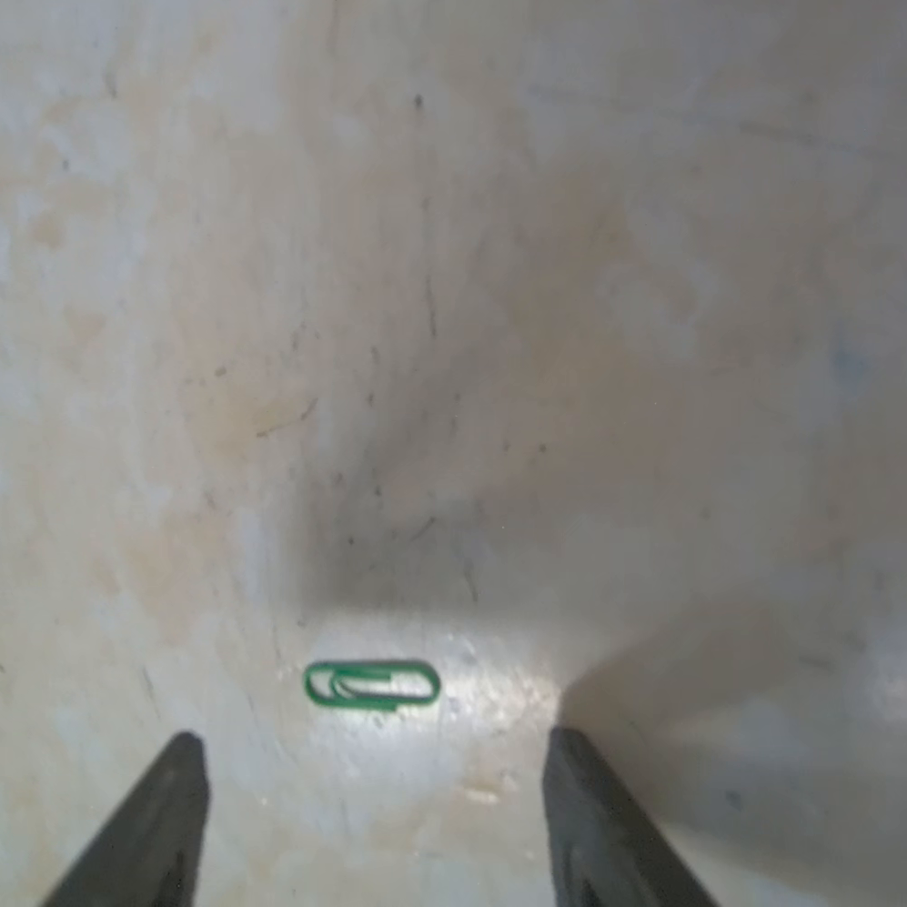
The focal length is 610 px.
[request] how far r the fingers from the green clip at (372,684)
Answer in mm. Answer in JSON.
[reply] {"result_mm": 12}
